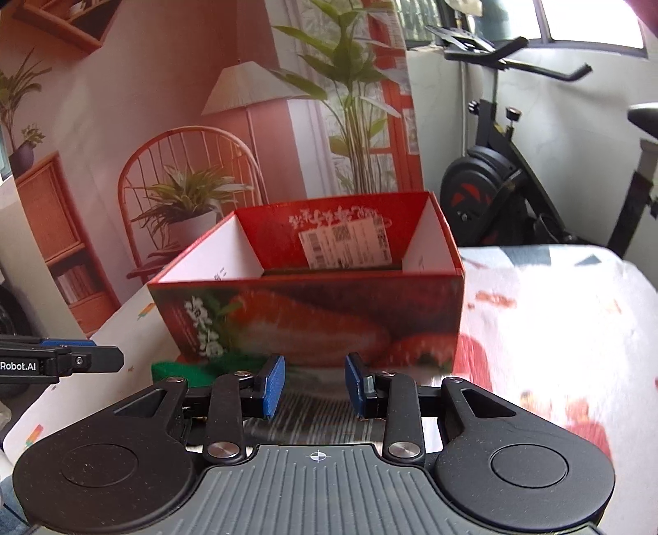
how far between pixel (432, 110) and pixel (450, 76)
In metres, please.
0.217 m
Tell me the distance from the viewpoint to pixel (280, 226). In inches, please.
18.5 in
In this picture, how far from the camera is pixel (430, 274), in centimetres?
21.3 cm
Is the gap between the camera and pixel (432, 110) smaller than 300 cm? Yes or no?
yes
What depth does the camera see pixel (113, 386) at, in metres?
0.354 m
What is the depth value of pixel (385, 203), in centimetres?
41.4 cm
